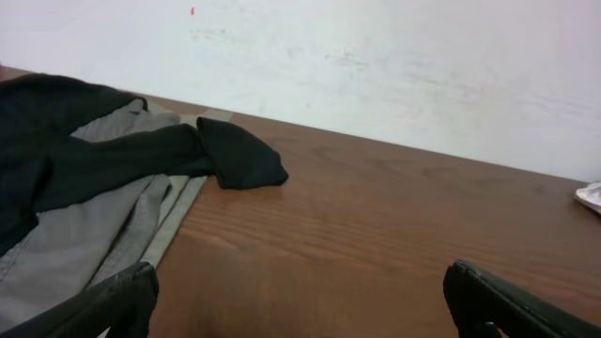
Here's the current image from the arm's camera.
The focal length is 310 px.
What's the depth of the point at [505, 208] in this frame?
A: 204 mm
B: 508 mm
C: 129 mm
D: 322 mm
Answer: B
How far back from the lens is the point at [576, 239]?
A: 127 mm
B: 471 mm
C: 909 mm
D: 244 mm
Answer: B
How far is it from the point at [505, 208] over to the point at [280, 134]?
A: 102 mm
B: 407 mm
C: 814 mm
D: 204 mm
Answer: B
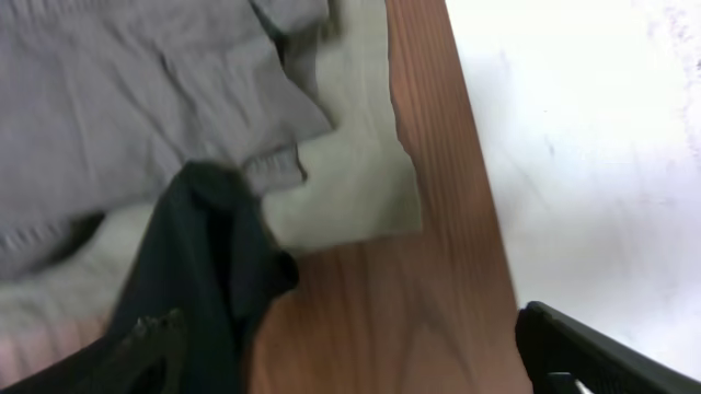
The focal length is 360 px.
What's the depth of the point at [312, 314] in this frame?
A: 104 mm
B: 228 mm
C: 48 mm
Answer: B
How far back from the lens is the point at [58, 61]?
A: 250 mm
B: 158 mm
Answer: B
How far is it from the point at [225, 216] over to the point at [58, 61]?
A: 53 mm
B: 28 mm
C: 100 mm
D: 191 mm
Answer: C
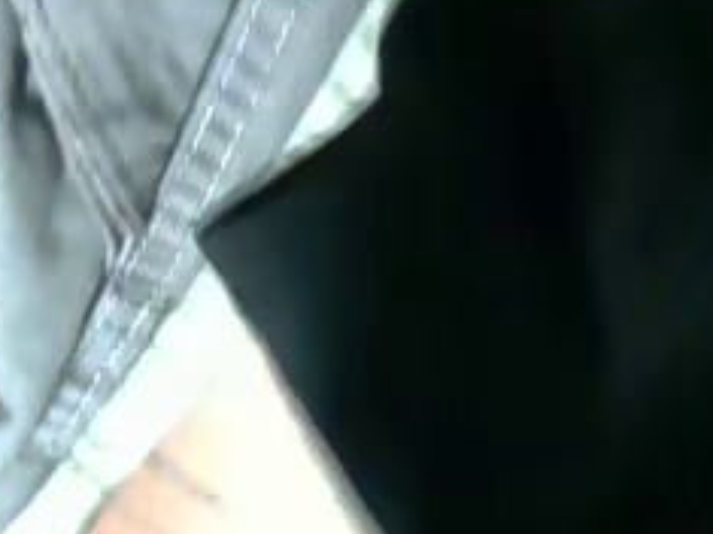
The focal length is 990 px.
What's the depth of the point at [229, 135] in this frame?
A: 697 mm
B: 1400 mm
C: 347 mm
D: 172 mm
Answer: D
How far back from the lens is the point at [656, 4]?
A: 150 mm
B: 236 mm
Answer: A
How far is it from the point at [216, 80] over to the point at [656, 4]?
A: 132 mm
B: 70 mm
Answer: B
